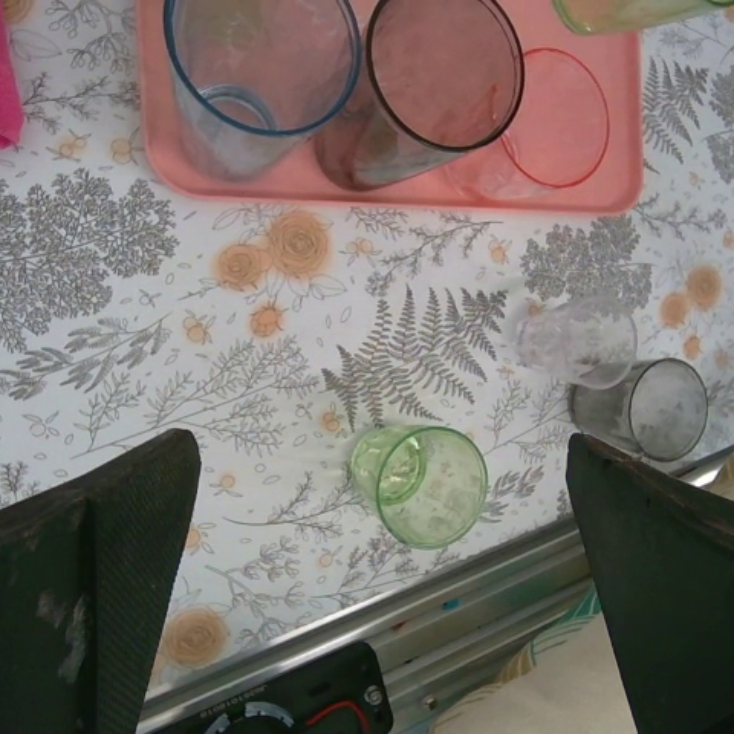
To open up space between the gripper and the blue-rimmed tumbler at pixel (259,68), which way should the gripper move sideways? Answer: right
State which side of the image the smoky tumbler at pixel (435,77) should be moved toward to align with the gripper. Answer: left
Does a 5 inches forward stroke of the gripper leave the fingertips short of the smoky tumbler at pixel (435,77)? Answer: Yes.
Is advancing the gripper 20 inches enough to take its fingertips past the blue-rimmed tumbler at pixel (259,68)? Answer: Yes.
